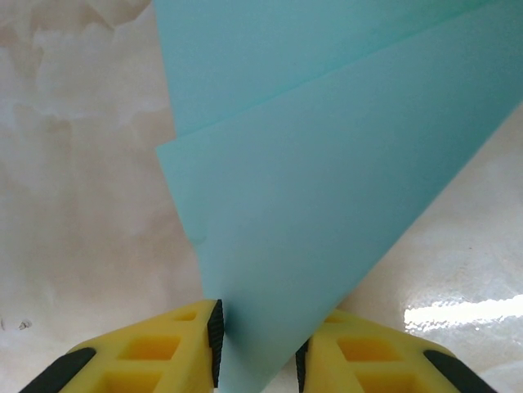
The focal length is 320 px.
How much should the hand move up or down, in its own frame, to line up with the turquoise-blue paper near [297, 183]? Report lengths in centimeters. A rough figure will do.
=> The gripper's vertical error to the turquoise-blue paper near [297, 183], expressed in its own frame, is 4 cm up.
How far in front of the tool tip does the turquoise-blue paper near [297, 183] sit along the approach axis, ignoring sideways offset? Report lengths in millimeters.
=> In the pointing direction, the distance still to close between the jaws and the turquoise-blue paper near [297, 183] is 13 mm.
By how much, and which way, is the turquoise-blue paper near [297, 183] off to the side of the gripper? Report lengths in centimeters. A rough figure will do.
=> The off-center distance of the turquoise-blue paper near [297, 183] from the gripper centerline is 1 cm to the right.
